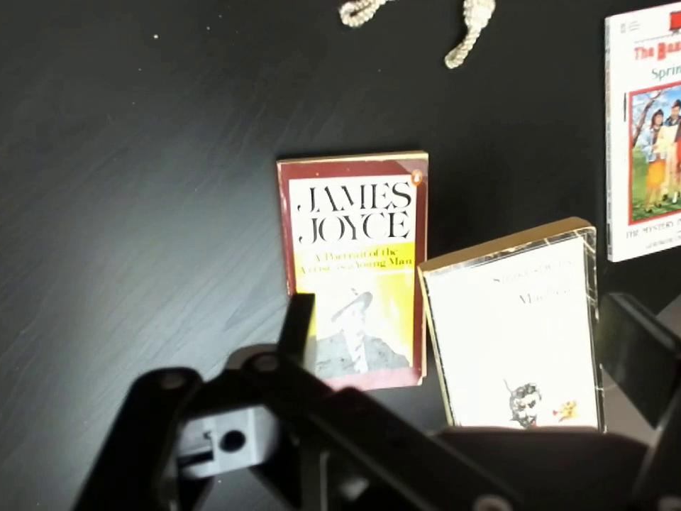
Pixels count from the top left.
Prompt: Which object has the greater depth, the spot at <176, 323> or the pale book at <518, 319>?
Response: the spot at <176, 323>

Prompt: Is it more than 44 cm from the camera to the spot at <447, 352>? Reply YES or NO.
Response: NO

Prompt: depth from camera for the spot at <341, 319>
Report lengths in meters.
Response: 0.391 m

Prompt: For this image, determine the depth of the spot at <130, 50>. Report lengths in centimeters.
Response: 32.6 cm

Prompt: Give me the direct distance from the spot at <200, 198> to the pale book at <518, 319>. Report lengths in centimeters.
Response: 22.6 cm

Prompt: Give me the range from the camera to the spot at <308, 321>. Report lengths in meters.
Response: 0.137 m

